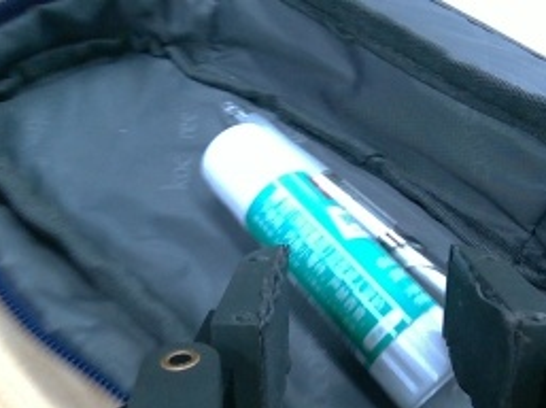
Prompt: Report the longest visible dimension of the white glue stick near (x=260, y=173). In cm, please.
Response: ~10 cm

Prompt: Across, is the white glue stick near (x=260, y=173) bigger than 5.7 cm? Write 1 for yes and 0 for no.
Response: 0

